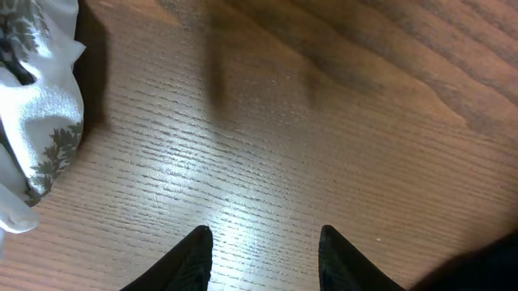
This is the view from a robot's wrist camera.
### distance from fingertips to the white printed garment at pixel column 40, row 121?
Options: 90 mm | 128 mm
90 mm

